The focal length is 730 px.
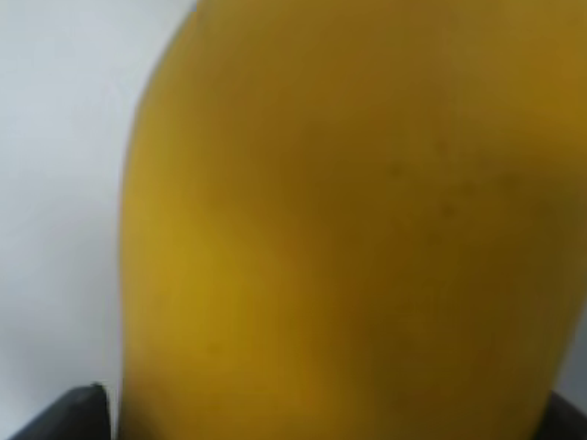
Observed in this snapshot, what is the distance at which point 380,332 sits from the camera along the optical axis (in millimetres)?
76

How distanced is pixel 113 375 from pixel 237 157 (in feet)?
0.29

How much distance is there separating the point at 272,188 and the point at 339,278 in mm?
11

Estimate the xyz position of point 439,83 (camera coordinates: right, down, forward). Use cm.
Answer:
(1.4, -1.4, 7.3)

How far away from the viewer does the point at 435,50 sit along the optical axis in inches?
2.86

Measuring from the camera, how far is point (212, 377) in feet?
0.26

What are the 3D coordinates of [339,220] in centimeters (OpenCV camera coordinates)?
(0.5, 0.0, 7.2)

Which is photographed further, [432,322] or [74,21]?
[74,21]

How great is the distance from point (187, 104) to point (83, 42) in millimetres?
68

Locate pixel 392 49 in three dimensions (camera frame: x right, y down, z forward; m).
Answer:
(0.010, -0.017, 0.072)

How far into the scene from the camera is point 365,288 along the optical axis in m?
0.07

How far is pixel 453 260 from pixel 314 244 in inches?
0.58

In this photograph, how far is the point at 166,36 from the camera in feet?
0.43

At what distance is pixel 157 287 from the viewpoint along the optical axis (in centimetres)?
7.9

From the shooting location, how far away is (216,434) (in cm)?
8.2

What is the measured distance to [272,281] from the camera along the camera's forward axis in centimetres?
7.4

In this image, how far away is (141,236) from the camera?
0.262 ft

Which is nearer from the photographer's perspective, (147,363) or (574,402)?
(147,363)

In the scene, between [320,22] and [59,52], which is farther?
[59,52]
